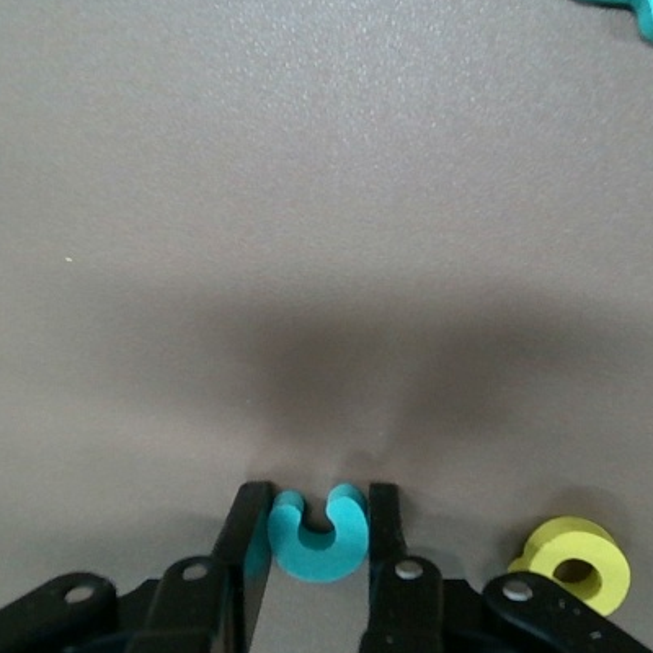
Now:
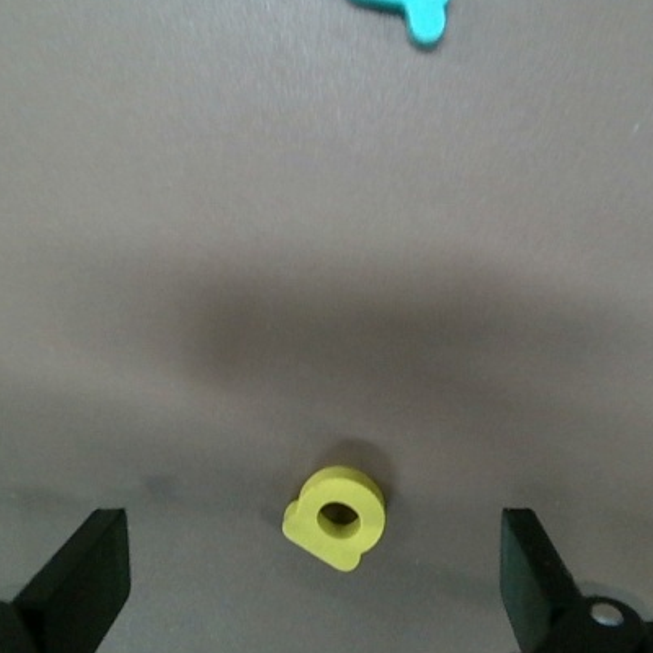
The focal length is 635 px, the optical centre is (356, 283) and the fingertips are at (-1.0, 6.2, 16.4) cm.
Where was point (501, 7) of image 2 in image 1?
out of view
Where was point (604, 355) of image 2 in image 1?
out of view
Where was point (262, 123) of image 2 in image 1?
[476, 138]
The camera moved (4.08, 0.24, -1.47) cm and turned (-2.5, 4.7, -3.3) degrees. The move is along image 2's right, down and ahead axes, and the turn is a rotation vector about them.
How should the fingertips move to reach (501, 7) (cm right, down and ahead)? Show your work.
Match in image 1: out of view, so can't triangulate
Depth by eye ~ 15.2 cm
Right of the camera = (x - centre x) * depth / focal length = (501 - 356) * 15.2 / 635 = 3.5 cm
Down from the camera = (y - centre y) * depth / focal length = (7 - 283) * 15.2 / 635 = -6.6 cm
Offset = (right, down, depth) - fingertips = (3.5, -6.6, 15.2) - (-1.0, 6.2, 16.4) = (4.5, -12.8, -1.2) cm
Is that point where the fingertips would close? no
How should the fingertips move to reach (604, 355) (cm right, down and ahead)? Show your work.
Match in image 1: out of view, so can't triangulate
Depth by eye ~ 17.0 cm
Right of the camera = (x - centre x) * depth / focal length = (604 - 356) * 17.0 / 635 = 6.6 cm
Down from the camera = (y - centre y) * depth / focal length = (355 - 283) * 17.0 / 635 = 1.9 cm
Offset = (right, down, depth) - fingertips = (6.6, 1.9, 17.0) - (-1.0, 6.2, 16.4) = (7.6, -4.3, 0.6) cm
Is that point where the fingertips would close? no
